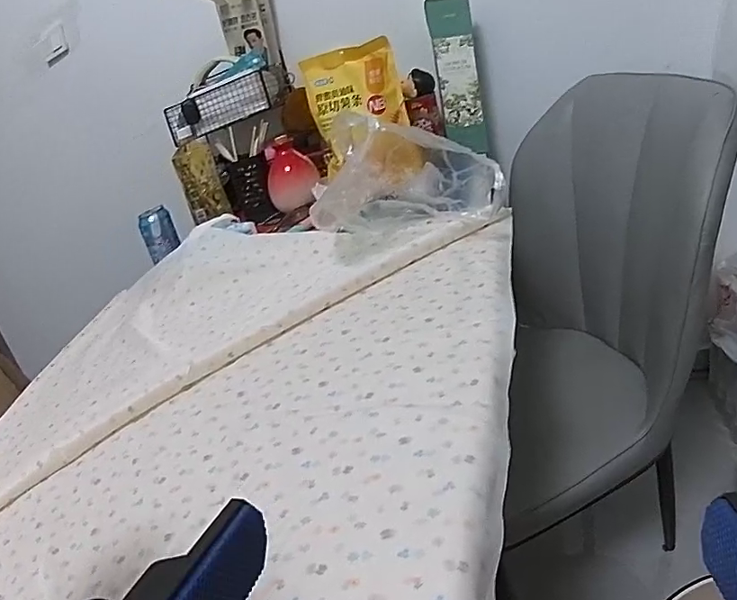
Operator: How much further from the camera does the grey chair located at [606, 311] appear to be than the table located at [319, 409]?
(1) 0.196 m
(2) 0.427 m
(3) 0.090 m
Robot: (2)
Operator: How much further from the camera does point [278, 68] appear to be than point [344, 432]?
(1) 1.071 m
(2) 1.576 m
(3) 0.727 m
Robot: (3)
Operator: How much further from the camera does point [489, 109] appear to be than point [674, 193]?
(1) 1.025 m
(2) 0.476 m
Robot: (2)
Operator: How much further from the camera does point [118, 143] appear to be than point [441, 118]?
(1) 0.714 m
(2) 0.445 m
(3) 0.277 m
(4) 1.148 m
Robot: (3)
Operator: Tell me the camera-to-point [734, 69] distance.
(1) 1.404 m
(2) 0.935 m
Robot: (2)
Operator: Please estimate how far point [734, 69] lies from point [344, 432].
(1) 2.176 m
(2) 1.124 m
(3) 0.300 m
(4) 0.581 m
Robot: (2)
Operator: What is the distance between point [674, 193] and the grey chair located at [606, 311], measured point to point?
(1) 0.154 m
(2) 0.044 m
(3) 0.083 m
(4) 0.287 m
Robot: (4)
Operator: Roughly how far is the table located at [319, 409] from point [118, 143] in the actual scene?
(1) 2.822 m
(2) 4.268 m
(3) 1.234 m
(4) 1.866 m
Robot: (3)
